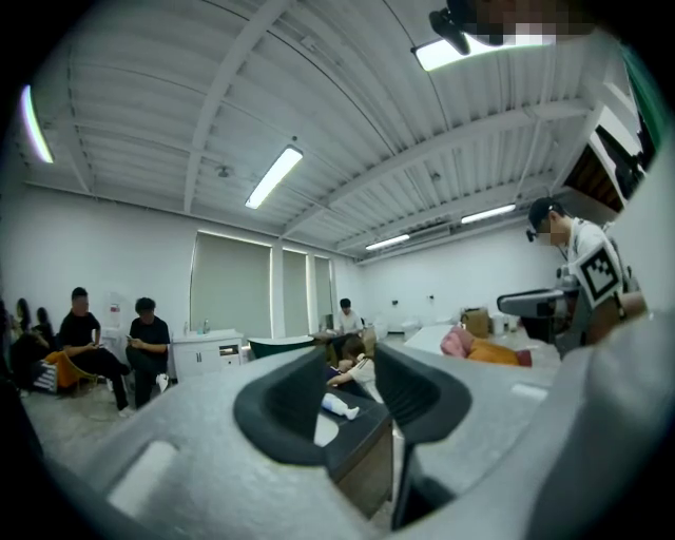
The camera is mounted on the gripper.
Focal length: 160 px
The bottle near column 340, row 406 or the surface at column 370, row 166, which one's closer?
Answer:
the bottle near column 340, row 406
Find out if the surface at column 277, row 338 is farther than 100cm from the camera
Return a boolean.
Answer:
true
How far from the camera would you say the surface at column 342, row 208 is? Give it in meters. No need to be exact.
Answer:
2.85m
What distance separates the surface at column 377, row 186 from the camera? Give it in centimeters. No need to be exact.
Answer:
233cm
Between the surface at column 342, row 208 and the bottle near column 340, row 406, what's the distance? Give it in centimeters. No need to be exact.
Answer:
286cm
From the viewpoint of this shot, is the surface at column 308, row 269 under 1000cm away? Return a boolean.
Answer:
true
